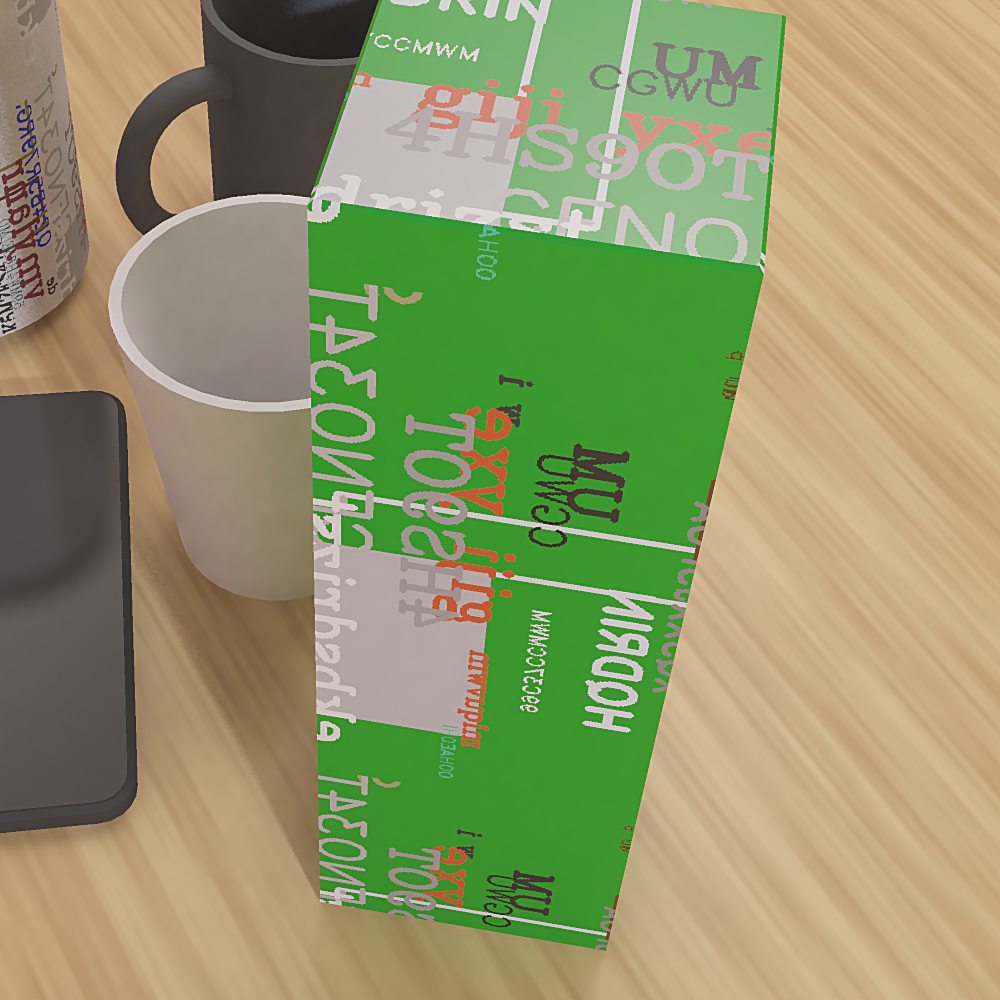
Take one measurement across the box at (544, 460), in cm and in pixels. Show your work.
True size ≈ 6.9 cm
Endpoints: (311, 427), (714, 485)
Size in the image = √((714 − 311)² + (485 − 427)²) = 407 px
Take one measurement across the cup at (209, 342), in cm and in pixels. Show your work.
True size ≈ 10.2 cm
Endpoints: (208, 203), (213, 582)
Size in the image = √((213 − 208)² + (582 − 203)²) = 379 px
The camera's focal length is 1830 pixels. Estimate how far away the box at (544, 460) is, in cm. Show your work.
Depth = focal length × true size ÷ size in the image = 1830 × 6.9 ÷ 407 = 31.0 cm
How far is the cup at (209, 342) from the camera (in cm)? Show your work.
Depth = focal length × true size ÷ size in the image = 1830 × 10.2 ÷ 379 = 49.3 cm
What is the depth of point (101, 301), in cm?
56.6
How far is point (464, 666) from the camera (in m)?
0.36
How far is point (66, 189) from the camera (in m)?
0.54
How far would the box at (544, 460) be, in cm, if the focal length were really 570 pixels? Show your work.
Depth = focal length × true size ÷ size in the image = 570 × 6.9 ÷ 407 = 9.7 cm
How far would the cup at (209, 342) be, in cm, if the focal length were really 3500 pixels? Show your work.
Depth = focal length × true size ÷ size in the image = 3500 × 10.2 ÷ 379 = 94.2 cm
